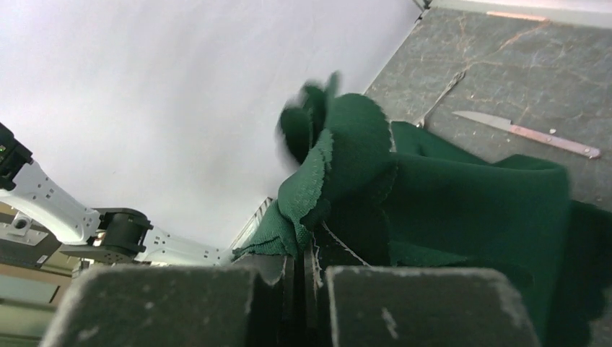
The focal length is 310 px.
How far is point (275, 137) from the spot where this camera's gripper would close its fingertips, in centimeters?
79.8

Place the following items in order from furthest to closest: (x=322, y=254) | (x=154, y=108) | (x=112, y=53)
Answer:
(x=154, y=108)
(x=112, y=53)
(x=322, y=254)

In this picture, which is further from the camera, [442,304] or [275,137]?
[275,137]

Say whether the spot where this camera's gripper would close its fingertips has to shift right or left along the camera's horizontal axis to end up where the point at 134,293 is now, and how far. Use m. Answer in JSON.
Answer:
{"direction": "left", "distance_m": 0.016}

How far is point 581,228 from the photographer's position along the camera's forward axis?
349mm

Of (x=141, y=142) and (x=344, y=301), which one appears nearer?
(x=344, y=301)

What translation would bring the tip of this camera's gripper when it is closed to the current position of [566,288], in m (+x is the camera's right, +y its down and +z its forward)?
(0.287, 0.107, 0.187)

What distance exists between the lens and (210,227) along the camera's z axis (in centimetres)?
104.8

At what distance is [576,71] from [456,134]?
17.8 cm

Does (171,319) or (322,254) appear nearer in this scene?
(171,319)

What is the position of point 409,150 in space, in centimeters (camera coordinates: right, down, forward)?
(18.5, -4.3, 54.6)

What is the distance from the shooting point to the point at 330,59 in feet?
2.79

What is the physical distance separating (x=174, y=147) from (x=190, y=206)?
0.21 metres

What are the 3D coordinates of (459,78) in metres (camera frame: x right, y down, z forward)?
(0.299, -0.185, 0.597)

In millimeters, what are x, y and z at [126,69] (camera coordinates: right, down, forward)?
(-424, -250, 739)

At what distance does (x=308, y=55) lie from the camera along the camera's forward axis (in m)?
0.83

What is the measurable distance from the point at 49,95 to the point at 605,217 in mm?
1032

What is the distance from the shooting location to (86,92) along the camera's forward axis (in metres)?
0.74

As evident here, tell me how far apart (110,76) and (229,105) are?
285mm

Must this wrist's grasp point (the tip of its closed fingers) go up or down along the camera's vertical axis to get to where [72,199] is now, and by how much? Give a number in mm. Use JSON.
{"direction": "down", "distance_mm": 27}

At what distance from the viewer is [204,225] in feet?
3.41

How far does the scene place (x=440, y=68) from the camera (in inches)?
25.54

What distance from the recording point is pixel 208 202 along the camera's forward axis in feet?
3.26

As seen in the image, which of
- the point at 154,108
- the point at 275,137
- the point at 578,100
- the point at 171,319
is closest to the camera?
the point at 171,319

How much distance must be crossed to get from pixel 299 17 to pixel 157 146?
0.51 m

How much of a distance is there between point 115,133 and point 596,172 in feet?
3.13

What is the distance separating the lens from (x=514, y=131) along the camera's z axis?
466 millimetres
